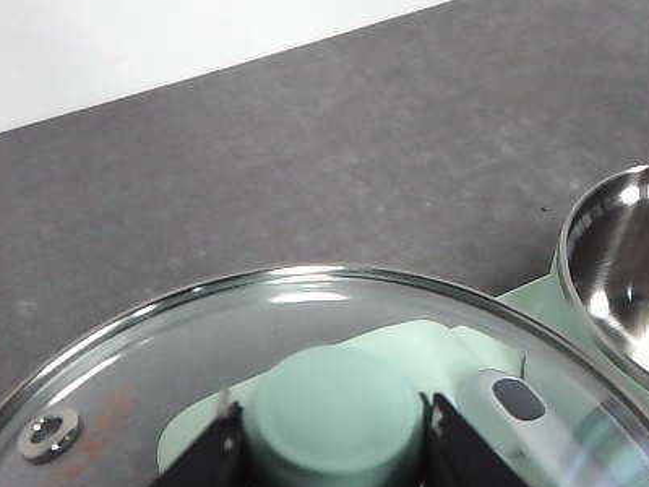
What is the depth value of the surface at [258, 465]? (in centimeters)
11 cm
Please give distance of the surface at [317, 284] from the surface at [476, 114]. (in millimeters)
472 mm
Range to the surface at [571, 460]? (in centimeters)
17 cm
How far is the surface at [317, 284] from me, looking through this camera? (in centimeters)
20 cm
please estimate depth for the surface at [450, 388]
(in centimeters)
18 cm
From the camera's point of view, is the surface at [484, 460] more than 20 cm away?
nope
